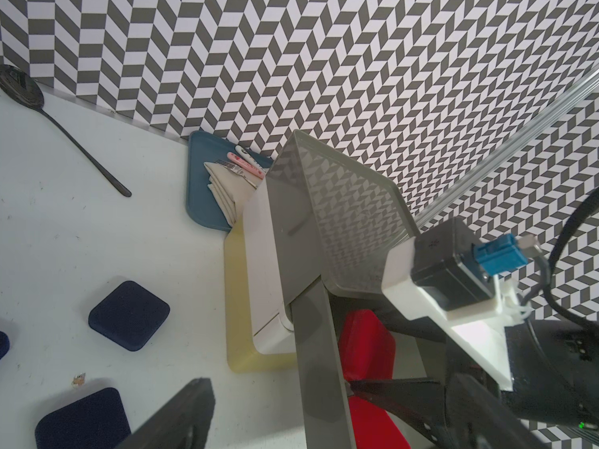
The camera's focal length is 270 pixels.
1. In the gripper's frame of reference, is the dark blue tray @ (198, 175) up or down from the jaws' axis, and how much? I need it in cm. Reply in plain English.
The up/down offset of the dark blue tray @ (198, 175) from the tool axis, in gripper coordinates, is 3.9 cm down.
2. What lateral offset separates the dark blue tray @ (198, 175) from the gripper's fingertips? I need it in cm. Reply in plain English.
Measured sideways from the fingers, the position of the dark blue tray @ (198, 175) is 20.4 cm left.
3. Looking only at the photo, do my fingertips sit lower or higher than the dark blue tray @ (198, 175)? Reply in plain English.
The fingertips are lower in the photo.
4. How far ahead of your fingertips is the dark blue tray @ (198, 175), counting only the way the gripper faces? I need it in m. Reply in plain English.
For the fingertips to be even with the dark blue tray @ (198, 175), the arm must advance 0.388 m.
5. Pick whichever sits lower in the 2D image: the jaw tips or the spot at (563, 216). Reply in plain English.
The jaw tips are lower in the 2D image.
